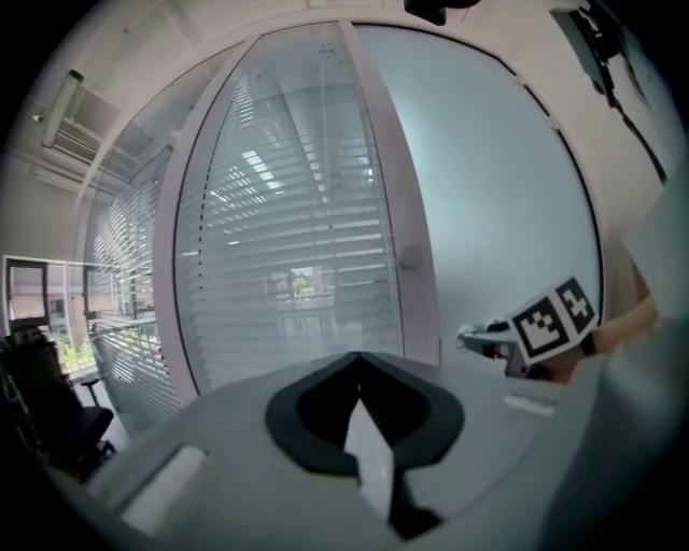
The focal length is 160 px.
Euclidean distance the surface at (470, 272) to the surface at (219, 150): 20.4 inches
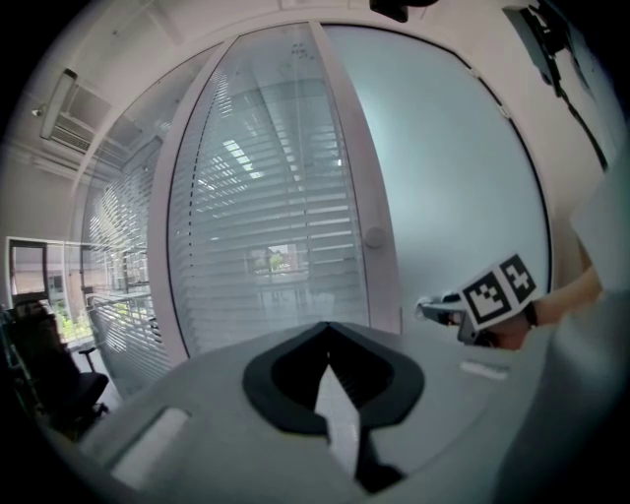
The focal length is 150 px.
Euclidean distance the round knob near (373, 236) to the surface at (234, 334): 11.5 inches
